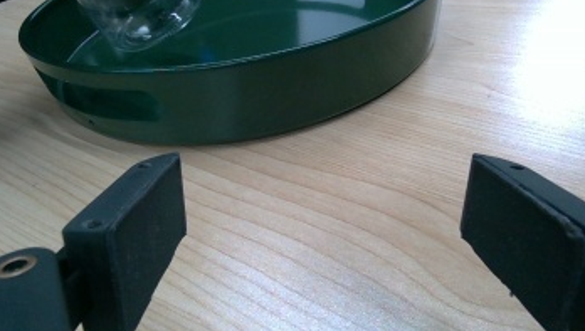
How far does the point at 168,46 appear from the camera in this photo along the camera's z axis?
0.301m

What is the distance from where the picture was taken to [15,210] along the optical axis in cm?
18.3

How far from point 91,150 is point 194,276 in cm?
11.6

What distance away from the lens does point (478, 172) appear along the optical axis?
0.090 m

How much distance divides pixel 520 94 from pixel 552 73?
0.032 meters

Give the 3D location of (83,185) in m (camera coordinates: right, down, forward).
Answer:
(-0.110, 0.011, 0.191)

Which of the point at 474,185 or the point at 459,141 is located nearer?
the point at 474,185

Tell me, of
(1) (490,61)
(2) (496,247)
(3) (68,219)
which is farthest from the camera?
(1) (490,61)

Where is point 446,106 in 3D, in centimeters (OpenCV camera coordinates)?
(8.6, -3.3, 20.2)

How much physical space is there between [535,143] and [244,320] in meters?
0.155

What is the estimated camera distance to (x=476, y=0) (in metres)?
0.298

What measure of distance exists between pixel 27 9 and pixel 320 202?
1.585ft

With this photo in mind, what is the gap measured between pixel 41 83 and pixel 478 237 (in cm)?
32.3

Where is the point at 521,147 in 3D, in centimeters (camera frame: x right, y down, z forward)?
(10.9, -0.9, 17.3)

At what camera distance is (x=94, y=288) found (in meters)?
0.067

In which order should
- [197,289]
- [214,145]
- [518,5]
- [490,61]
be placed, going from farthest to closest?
1. [518,5]
2. [490,61]
3. [214,145]
4. [197,289]

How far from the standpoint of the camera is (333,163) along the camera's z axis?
181mm

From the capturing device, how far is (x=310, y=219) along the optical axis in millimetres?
158

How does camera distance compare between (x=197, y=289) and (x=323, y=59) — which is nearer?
(x=197, y=289)

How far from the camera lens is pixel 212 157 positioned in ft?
0.639

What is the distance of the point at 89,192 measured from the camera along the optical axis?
0.186 metres

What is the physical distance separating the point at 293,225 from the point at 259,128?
0.061 metres

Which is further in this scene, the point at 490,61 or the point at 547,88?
the point at 490,61
